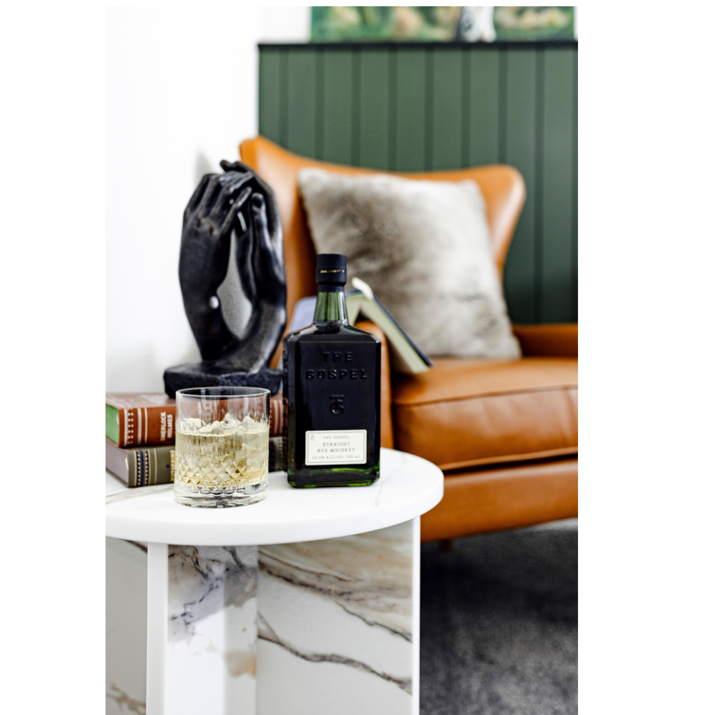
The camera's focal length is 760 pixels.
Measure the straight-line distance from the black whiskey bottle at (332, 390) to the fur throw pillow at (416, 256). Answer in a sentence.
It's about 82.6cm.

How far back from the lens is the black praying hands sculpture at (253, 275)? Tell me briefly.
Depth: 108.1cm.

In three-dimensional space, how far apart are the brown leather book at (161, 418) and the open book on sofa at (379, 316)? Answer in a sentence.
My estimate is 42.7cm.

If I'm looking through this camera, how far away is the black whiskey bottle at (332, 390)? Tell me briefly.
Looks like 87.4cm.

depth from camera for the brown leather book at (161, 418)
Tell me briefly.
Looks like 89.9cm.

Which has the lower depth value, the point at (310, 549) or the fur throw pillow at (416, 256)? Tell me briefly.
Going with the point at (310, 549).

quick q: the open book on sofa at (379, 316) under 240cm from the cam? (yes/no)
yes

